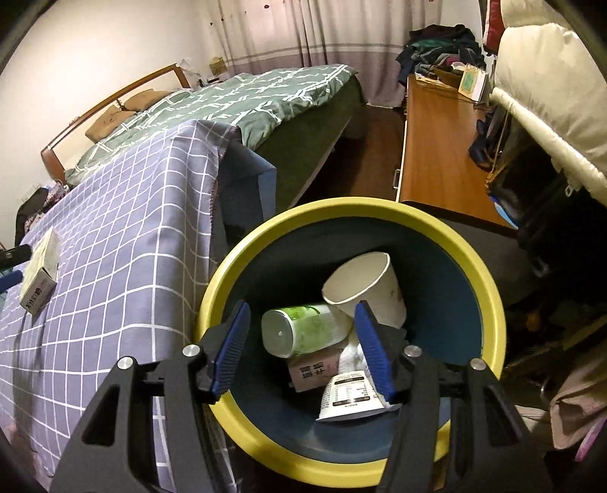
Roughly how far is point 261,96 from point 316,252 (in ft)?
3.595

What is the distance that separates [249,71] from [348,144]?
1869mm

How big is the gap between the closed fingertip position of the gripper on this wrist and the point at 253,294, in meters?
0.097

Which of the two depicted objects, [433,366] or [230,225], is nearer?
[433,366]

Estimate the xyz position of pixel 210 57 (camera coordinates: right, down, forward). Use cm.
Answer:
(-127.2, -269.2, 227.9)

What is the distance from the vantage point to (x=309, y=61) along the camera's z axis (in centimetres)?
204.5

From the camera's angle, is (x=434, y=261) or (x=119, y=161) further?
(x=119, y=161)

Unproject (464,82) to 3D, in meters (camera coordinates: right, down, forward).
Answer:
(0.915, -0.925, 0.801)

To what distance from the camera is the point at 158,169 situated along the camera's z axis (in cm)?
21.7

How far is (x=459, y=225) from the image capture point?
0.359m

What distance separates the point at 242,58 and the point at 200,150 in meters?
3.082

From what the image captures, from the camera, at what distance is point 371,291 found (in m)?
0.204

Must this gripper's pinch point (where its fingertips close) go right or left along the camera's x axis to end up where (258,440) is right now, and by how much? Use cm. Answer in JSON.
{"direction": "left", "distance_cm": 2.6}

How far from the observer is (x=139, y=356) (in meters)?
0.098

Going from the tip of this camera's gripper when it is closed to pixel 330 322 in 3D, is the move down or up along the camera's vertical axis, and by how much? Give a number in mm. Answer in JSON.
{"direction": "down", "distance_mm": 43}

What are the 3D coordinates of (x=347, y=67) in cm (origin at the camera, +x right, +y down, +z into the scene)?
(35.9, -139.1, 137.6)

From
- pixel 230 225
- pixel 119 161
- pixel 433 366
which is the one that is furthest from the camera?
pixel 230 225

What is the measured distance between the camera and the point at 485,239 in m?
0.346

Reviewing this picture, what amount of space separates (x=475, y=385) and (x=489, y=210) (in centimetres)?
43.9

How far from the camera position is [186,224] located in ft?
0.609

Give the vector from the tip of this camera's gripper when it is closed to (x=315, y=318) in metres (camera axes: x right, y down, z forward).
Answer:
(0.013, 0.034, 0.097)

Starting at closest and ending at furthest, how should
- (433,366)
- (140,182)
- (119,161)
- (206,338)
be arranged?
1. (433,366)
2. (206,338)
3. (140,182)
4. (119,161)

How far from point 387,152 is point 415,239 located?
1.692 m

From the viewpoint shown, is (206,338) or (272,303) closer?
(206,338)

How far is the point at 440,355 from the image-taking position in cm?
18.0

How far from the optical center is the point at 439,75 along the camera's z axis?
0.964 metres

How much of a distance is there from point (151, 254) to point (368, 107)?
9.212 feet
